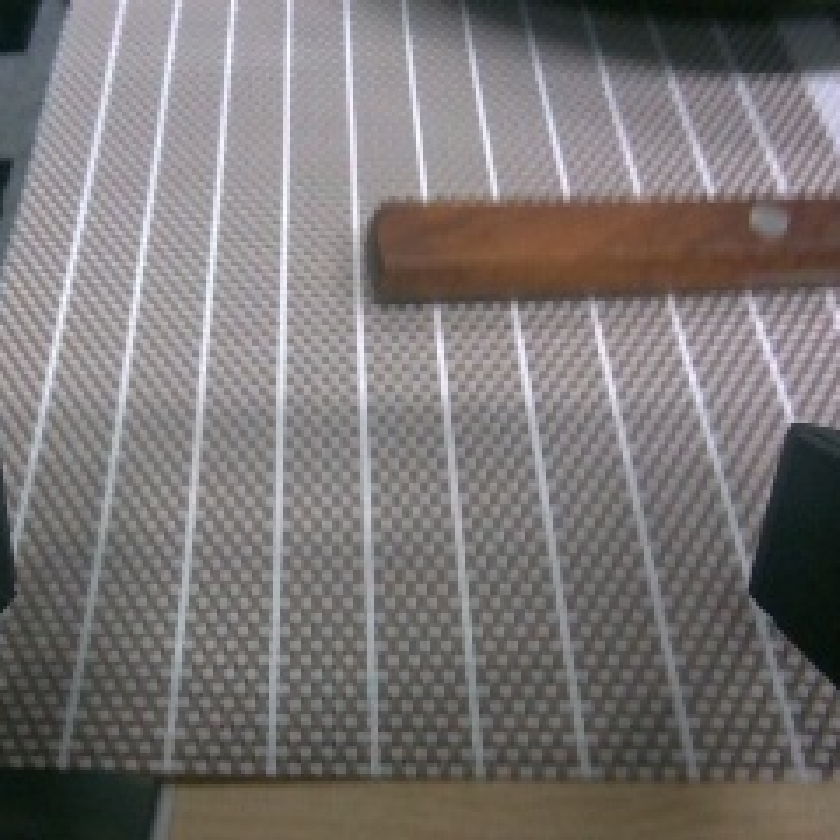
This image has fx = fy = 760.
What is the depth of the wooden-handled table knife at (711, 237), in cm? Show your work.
Actual size ≈ 1.4 cm
Edges: (711, 200), (712, 287)
Size in pixels = √((712 − 711)² + (287 − 200)²) = 87 px
Distance from the camera = focal length × actual size / size in pixels = 760 × 1.4 / 87 = 12.2 cm
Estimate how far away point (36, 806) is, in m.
0.095
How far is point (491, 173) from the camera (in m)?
0.141
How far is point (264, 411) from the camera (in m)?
0.120
